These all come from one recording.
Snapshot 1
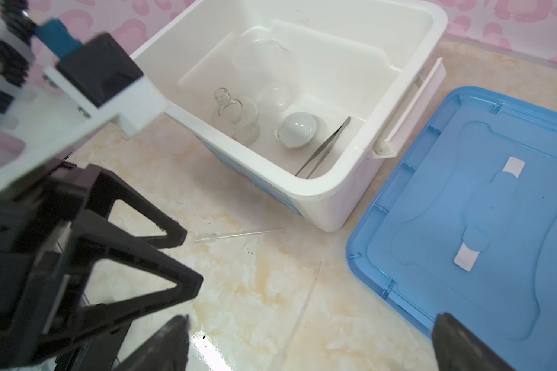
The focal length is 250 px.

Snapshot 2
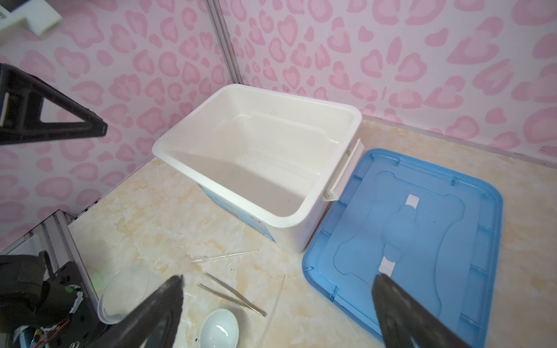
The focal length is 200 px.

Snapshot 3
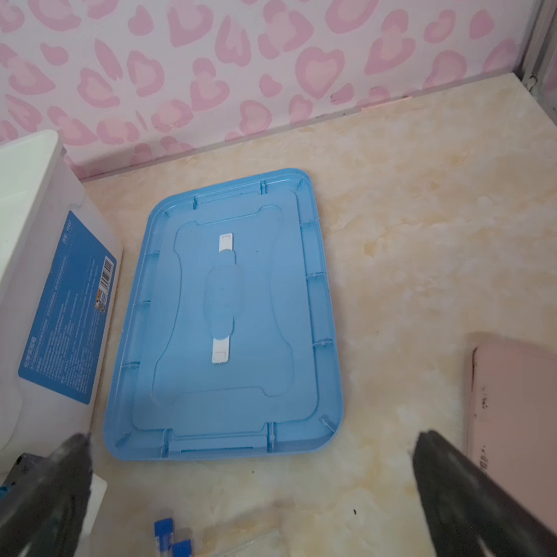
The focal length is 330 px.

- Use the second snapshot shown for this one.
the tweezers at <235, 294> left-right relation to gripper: left
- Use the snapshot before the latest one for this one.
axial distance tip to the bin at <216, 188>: 6.9 inches
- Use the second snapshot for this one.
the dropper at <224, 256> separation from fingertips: 13.0 inches
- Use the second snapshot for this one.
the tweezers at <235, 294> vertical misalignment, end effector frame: 9.7 inches down
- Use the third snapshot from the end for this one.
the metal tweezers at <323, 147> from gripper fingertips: 12.9 inches
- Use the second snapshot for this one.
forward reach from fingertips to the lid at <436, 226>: 8.2 inches
